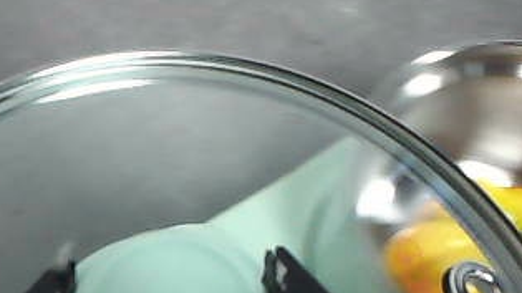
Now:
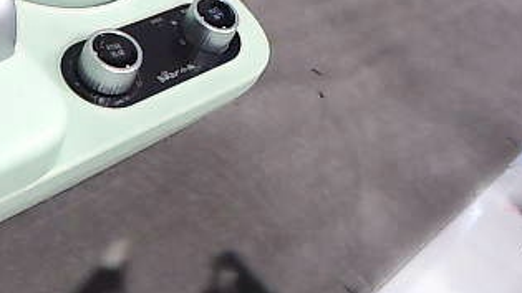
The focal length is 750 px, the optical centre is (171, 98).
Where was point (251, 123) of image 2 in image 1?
out of view
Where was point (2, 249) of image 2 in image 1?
out of view
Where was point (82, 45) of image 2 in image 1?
out of view
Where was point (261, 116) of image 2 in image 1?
out of view
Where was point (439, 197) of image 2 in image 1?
out of view
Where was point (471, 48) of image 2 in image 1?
out of view
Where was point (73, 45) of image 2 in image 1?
out of view
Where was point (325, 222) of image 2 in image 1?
out of view
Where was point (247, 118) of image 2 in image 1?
out of view
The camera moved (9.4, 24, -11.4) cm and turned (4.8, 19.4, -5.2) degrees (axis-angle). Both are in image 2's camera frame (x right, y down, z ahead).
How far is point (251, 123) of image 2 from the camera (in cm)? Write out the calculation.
In image 1: out of view, so can't triangulate
Depth by eye ~ 52.6 cm
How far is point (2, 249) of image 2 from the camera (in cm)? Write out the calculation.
In image 1: out of view, so can't triangulate
Depth by eye ~ 40.0 cm
